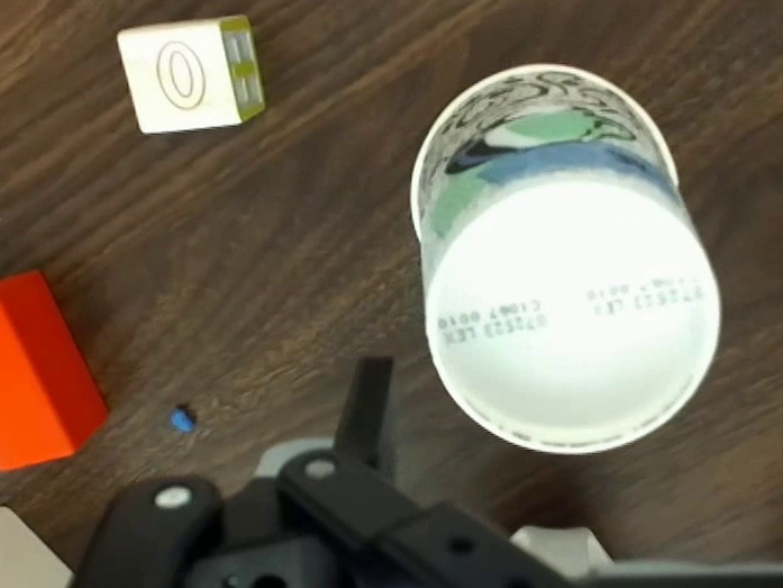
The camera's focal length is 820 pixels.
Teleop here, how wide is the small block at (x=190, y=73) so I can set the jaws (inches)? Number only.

1.5

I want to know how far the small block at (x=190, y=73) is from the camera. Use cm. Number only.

23.9

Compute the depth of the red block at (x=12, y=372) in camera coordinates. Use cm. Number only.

27.1

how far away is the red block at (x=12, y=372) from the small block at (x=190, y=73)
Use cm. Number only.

11.8

